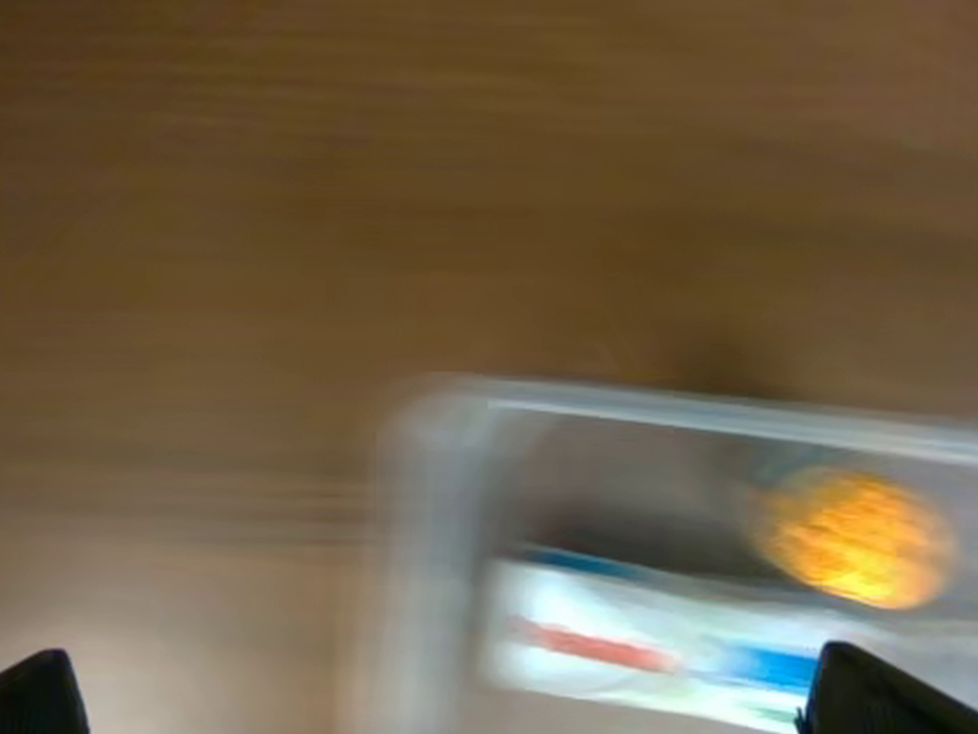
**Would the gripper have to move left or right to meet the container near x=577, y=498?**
right

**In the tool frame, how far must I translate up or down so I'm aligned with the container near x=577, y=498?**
3.5 inches down

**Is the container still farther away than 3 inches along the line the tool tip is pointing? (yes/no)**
yes

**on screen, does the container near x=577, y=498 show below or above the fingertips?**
above

